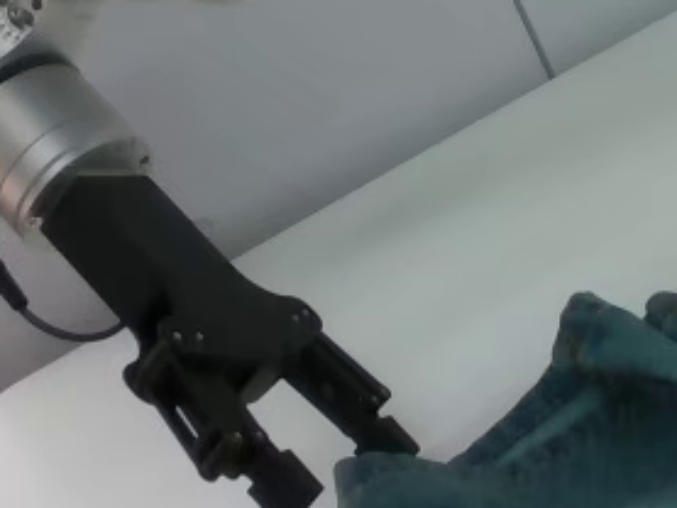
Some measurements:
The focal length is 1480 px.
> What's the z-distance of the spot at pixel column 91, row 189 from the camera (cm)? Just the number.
56.3
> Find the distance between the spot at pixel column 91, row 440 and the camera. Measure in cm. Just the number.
76.7
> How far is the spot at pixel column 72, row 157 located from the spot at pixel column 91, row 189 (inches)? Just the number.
0.5
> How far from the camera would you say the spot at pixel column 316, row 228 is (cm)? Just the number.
88.9
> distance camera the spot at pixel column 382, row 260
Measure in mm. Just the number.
795
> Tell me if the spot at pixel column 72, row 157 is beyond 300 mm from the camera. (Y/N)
Y
